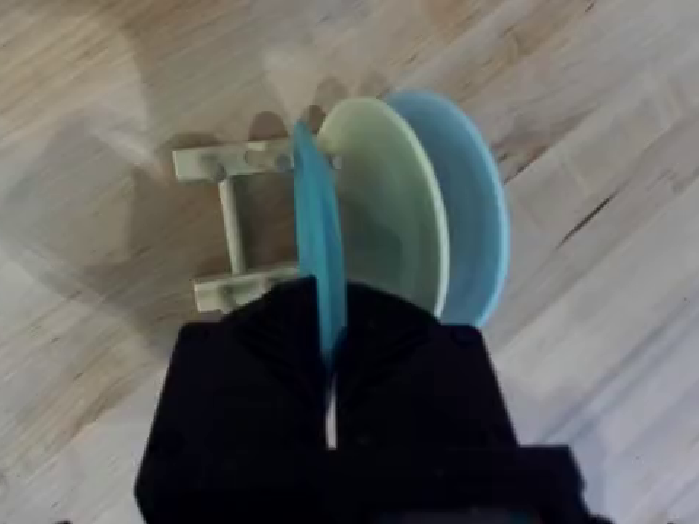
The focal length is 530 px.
Determine the additional camera distance of the spot at pixel (561, 239) over the dish rack @ (233, 226). Reply in plain English.
81 mm behind.
From this vantage point, how far off is the spot at pixel (664, 395)? Reply in plain English.
It's 424 mm away.
How far are the spot at pixel (517, 379) and the dish rack @ (233, 226) from each other? Reply in plain English.
Straight line: 223 mm.
How far does the spot at pixel (88, 328) lie from the point of view of this shot? Reply in plain English.
Around 269 mm.
Quick one: depth of the spot at pixel (641, 486)? Reply in plain English.
I'd estimate 439 mm.
How distant is the spot at pixel (99, 251) from the spot at pixel (561, 239)? Reply in plain English.
Best guess: 282 mm.
Check whether the distance from the camera to the spot at pixel (517, 379) exceeds 200 mm. (yes/no)
Yes
Would you say the spot at pixel (642, 450) sits under 200 mm away from the camera? (yes/no)
No
